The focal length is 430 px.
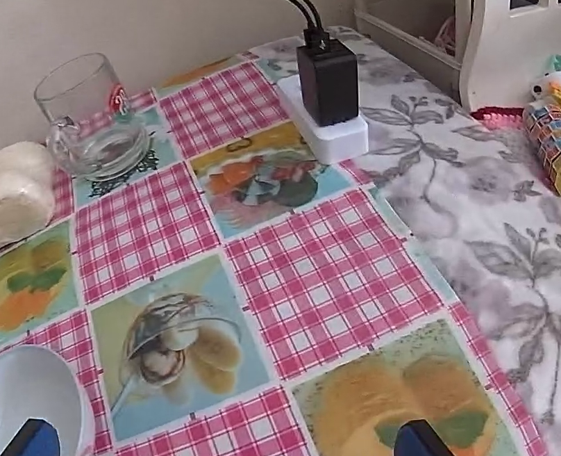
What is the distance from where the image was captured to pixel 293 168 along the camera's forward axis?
15.05 inches

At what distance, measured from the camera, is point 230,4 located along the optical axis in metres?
0.535

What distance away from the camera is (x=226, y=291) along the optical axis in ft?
1.019

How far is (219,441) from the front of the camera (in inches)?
9.43

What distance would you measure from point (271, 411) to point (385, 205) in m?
0.186

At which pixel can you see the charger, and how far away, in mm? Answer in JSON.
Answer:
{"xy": [327, 81], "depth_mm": 332}

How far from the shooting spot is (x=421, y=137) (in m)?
0.389

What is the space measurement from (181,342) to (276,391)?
7.9cm

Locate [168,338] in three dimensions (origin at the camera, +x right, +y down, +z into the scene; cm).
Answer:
(-8.1, 7.9, 29.2)

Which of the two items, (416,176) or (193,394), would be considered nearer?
(193,394)

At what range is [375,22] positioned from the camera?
55.3 cm

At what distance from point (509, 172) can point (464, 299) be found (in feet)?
0.490

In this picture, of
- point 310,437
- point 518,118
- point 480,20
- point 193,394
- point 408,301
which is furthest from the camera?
point 518,118

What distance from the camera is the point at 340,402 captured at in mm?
246

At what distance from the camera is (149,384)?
271mm

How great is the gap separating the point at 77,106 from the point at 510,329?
0.397 metres

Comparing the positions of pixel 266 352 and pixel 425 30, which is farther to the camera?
pixel 425 30

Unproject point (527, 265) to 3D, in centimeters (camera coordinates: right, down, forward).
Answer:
(19.0, 2.0, 28.7)
